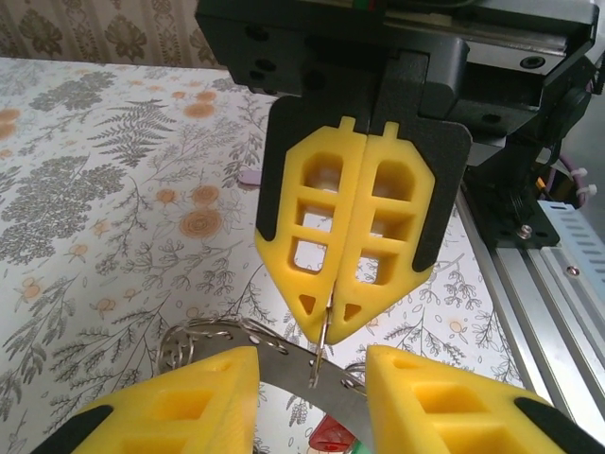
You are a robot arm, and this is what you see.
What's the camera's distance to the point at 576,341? I'd estimate 27.8 cm.
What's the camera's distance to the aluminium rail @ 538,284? I'd estimate 31.6 cm.
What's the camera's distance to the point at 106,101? I'd estimate 50.3 cm.
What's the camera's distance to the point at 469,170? I'd estimate 39.9 cm.
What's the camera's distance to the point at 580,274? I'd estimate 32.4 cm.
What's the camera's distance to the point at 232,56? I'd estimate 10.8 cm.
